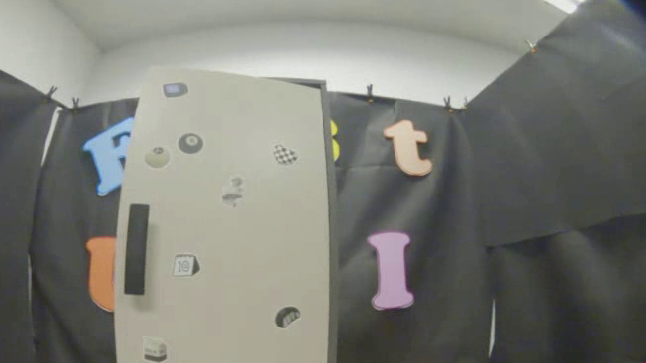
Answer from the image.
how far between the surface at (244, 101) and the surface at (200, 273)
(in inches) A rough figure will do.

Approx. 15 inches

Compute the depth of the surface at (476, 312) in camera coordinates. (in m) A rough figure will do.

Approx. 1.06 metres

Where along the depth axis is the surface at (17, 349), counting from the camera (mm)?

Approx. 600 millimetres

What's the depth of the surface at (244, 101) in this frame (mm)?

Approx. 587 millimetres

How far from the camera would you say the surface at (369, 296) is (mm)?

Approx. 1066 millimetres

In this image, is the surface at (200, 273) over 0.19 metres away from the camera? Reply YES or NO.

YES

